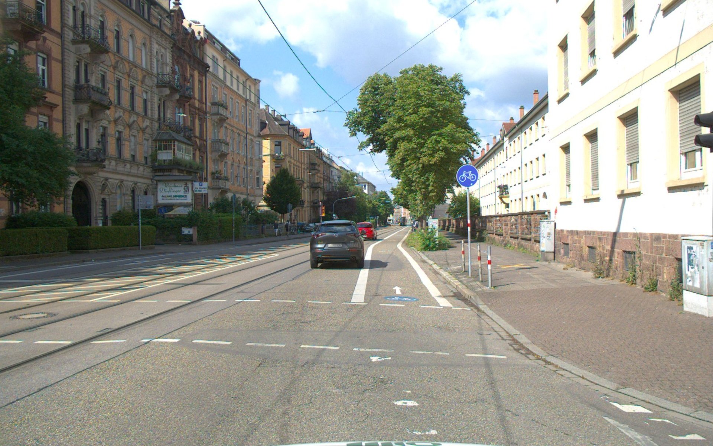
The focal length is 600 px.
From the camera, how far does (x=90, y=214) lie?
40614mm

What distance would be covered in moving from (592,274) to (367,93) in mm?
37831

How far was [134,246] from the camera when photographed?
113 feet

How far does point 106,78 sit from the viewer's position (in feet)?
139

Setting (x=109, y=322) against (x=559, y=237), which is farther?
(x=559, y=237)

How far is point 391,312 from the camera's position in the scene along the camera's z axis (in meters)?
10.2

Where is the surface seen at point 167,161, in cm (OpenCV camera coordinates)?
(-1603, -455, 4940)

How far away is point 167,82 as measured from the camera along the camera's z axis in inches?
2063

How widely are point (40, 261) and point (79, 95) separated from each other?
650 inches

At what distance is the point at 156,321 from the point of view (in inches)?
362

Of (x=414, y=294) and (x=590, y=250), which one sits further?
(x=590, y=250)

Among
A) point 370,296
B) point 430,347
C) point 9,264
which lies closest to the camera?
point 430,347

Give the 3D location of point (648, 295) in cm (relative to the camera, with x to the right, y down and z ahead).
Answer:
(502, 127, 1052)

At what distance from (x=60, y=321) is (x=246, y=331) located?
11.5ft

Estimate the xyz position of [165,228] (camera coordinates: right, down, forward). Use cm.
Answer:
(-1401, 62, 4271)

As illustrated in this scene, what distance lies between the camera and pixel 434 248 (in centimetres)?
3034

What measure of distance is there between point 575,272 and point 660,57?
18.5 feet

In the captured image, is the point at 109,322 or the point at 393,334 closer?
the point at 393,334

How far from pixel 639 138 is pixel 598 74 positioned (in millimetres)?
3031

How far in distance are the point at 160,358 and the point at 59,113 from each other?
34.9 meters

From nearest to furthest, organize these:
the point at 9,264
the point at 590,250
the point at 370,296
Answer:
the point at 370,296
the point at 590,250
the point at 9,264

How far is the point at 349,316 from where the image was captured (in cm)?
973

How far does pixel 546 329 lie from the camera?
8.60 m
